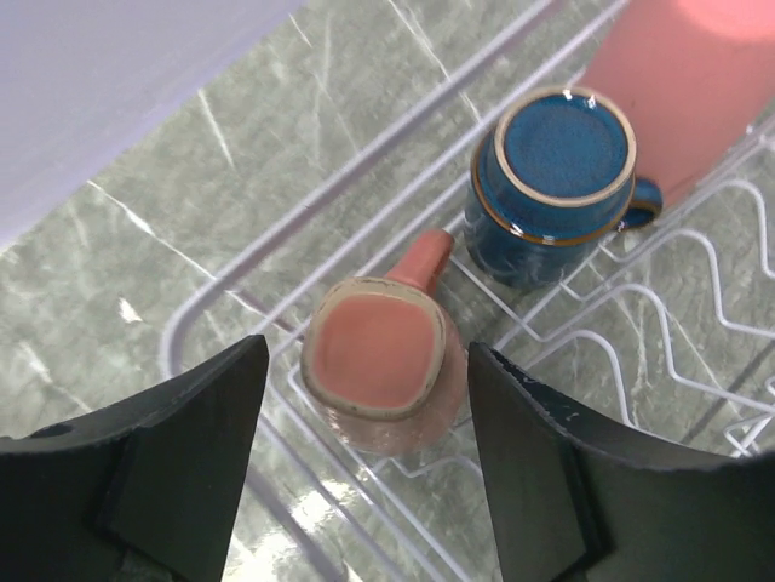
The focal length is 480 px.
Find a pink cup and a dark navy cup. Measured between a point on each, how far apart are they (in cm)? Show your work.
Pink cup: at (687, 66), depth ≈ 16.4 cm
Dark navy cup: at (555, 184), depth ≈ 16.8 cm
Offset across the image ≈ 6.1 cm
Depth offset = 16.8 - 16.4 = 0.4 cm
Straight-line distance = √(offset across the image² + depth offset²) = √(6.1² + 0.4²) = 6.1 cm
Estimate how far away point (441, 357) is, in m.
0.142
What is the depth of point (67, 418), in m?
0.263
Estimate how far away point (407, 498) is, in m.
0.242
